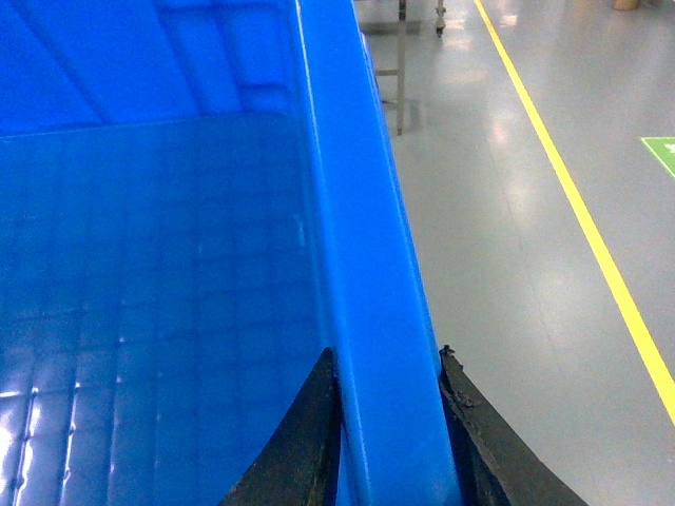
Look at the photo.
* **the spot at <562, 371> distance from viewpoint:** 1.256 m
* **range offset the spot at <17, 402> behind the spot at <314, 480>:** 0.151 m
* **measured depth of the spot at <631, 391>:** 1.194 m
* **the spot at <126, 202> depth (from camera):** 0.259 m
* **the spot at <561, 330> depth:** 1.373 m
* **the spot at <234, 92> camera distance:** 0.275 m
